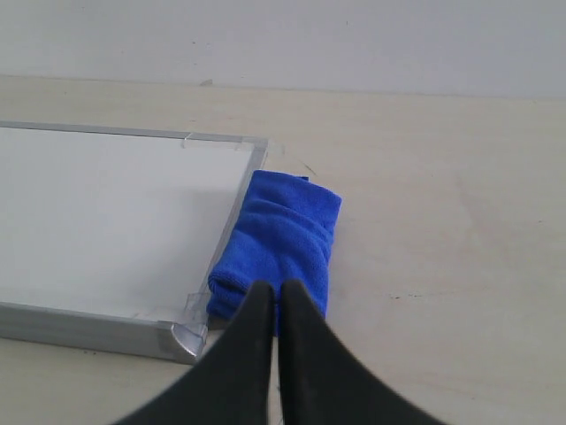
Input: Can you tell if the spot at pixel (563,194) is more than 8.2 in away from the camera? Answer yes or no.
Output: yes
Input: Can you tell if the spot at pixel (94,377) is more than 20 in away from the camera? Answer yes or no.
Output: no
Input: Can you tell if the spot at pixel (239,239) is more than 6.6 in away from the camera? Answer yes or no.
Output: yes
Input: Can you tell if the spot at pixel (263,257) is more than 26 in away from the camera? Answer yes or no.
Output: no
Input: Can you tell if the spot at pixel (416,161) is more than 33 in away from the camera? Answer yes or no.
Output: no
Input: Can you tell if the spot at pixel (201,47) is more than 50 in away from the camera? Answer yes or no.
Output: no
